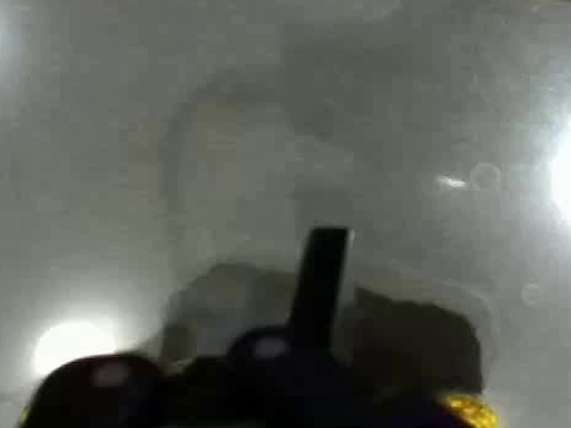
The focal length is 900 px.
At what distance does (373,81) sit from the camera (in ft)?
1.184

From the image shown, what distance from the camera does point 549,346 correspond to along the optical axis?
38.8 centimetres

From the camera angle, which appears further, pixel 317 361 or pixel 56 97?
pixel 56 97

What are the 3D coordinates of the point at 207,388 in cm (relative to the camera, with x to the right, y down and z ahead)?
(-0.9, 2.2, 11.8)

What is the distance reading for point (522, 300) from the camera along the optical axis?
1.255 ft

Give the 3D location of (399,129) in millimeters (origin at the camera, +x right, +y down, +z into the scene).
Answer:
(47, -35, 366)

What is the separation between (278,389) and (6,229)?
33.6 centimetres

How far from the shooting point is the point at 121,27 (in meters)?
0.375

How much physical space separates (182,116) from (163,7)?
0.045 m

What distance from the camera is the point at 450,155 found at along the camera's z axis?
36.5 cm

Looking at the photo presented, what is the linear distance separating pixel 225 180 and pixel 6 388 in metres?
0.156

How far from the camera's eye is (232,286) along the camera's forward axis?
0.410 m

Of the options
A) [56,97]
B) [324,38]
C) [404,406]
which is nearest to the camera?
[404,406]

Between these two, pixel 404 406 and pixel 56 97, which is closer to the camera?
pixel 404 406

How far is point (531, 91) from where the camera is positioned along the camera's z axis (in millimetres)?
348

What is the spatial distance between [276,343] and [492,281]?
27.9 cm

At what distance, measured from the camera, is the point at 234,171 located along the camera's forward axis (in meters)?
0.389

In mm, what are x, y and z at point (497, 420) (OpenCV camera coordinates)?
(97, 95, 406)

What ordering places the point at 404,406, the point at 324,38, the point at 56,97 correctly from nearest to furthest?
the point at 404,406 < the point at 324,38 < the point at 56,97

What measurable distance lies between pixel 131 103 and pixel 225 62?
45 mm

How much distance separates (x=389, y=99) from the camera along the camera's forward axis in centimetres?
36.2

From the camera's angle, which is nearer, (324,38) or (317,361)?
(317,361)

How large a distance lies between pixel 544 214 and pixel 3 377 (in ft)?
0.870
